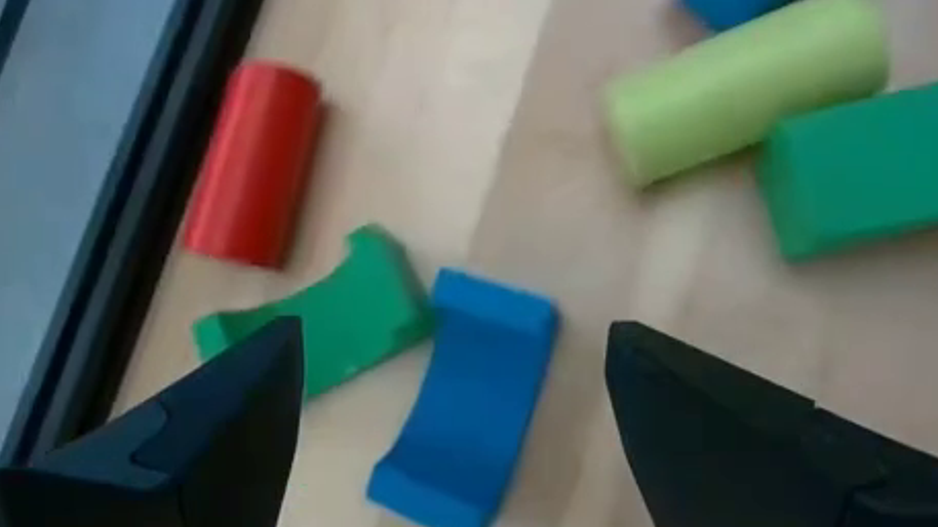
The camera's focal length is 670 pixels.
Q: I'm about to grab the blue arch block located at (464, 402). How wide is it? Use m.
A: About 0.029 m.
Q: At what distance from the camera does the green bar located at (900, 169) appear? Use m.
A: It's 0.142 m away.
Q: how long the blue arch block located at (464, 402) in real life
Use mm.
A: Around 60 mm, longest side.
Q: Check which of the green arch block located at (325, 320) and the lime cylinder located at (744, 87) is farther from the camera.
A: The green arch block is the more distant one.
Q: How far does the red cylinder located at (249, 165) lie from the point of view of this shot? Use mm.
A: Roughly 195 mm.
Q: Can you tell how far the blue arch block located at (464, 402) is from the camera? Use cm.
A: 17.1 cm or so.
